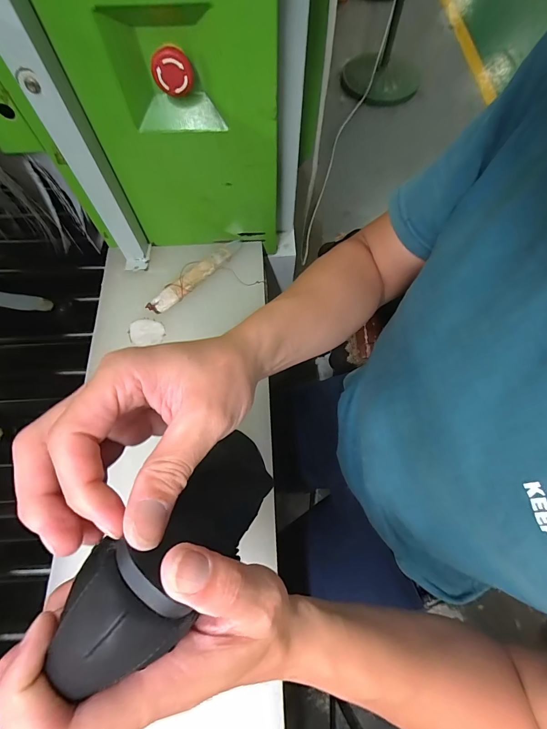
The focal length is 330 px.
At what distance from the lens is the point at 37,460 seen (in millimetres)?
166

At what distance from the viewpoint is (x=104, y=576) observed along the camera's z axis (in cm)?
14.3

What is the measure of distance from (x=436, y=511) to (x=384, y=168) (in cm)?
180.5

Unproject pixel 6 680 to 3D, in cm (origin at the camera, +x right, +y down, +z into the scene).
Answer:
(-10.5, 12.4, 13.1)

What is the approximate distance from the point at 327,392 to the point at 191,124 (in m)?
0.407

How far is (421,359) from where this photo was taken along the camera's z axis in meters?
0.274

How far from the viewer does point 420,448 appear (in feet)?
0.977

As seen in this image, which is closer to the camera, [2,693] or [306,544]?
[2,693]

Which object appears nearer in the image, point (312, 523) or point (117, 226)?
point (117, 226)

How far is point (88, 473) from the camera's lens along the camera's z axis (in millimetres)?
155

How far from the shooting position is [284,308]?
276 mm

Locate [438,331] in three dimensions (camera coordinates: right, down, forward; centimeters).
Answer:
(12.7, -2.5, 25.8)

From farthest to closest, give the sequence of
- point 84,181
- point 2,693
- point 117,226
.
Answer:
point 117,226 → point 84,181 → point 2,693

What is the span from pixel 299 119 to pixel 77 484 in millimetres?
453

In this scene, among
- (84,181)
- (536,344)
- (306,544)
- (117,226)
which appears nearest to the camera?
(536,344)

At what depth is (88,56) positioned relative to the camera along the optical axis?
0.288 m

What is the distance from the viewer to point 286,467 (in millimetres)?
570

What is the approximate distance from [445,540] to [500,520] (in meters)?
0.098

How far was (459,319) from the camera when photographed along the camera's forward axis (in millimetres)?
242

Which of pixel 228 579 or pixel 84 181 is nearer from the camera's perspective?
pixel 228 579

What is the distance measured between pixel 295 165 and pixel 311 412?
370mm

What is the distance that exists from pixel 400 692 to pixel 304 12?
0.558 meters

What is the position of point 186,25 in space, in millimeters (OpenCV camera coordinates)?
(-78, -302, 298)
